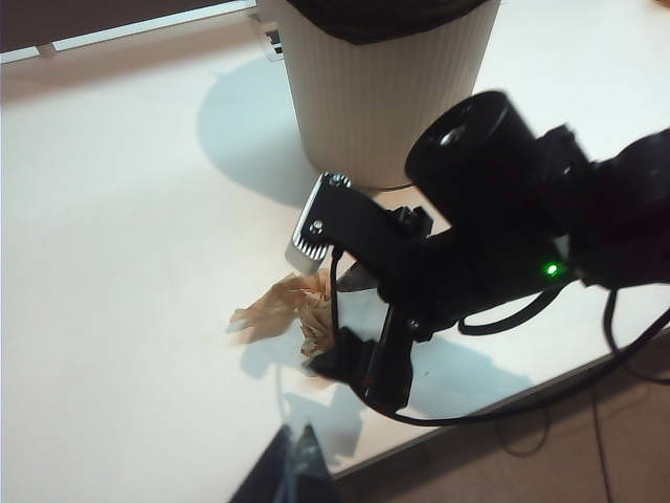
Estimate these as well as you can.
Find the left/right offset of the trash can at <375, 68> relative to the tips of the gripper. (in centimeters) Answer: Right by 3.2 cm
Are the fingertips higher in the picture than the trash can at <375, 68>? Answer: No
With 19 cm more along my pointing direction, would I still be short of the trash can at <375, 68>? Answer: Yes
